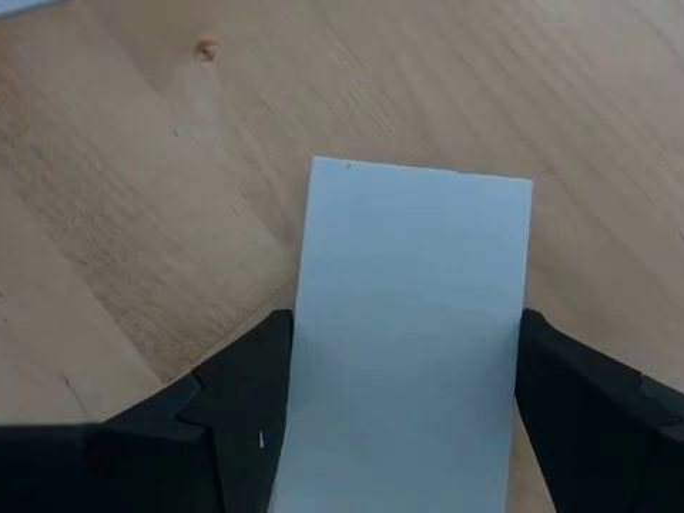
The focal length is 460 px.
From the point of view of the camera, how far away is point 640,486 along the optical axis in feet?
0.199

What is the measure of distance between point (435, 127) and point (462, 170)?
1.2cm

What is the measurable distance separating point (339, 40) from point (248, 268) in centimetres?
5.8

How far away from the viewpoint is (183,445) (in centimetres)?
5.4

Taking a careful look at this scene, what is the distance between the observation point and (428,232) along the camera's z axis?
0.100 metres

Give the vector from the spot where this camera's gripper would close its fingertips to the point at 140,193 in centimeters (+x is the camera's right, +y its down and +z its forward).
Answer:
(-6.0, -3.4, 0.1)

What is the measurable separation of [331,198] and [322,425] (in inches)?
1.91

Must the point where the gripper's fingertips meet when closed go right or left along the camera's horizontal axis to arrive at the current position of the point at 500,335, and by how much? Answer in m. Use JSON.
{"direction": "right", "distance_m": 0.021}

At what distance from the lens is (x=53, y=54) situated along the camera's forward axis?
114mm

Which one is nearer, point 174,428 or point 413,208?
point 174,428

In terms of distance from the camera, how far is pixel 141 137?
111mm

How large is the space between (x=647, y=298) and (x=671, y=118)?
0.042m

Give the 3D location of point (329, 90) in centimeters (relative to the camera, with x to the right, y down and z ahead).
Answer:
(-0.3, -3.9, 10.9)

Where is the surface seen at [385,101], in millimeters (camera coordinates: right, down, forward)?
(10, -36, 108)

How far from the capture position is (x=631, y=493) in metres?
0.062

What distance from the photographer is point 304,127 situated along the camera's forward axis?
10.9 cm

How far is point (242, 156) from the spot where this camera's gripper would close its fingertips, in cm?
5.6

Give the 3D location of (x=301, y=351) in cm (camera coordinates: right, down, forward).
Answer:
(-0.9, 2.0, 9.8)

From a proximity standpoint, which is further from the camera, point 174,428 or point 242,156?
point 242,156

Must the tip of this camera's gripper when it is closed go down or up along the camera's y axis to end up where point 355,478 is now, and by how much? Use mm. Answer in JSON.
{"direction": "down", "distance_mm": 28}

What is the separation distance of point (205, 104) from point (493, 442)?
0.100 m

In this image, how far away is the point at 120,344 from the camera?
4.27 inches

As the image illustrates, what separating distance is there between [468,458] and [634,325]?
0.156ft

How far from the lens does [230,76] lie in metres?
0.110

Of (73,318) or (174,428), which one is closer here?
(174,428)
